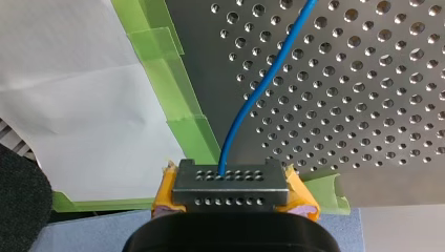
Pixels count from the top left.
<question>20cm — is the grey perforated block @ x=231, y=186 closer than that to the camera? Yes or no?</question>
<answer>Yes</answer>
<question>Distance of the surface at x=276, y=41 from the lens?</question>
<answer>Its depth is about 24.3cm.</answer>
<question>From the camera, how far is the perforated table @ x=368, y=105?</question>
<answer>That's 26.5cm.</answer>
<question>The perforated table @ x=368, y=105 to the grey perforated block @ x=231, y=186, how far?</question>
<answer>Best guess: 19.9cm.</answer>
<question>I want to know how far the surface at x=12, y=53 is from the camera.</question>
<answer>Maybe 32.8cm.</answer>
